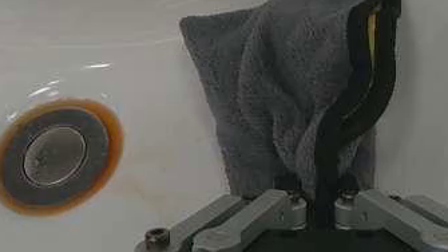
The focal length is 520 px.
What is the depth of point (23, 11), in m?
0.28
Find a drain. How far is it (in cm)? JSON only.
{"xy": [58, 154], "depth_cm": 27.2}
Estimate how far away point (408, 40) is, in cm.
23.4
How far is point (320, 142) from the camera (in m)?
0.17
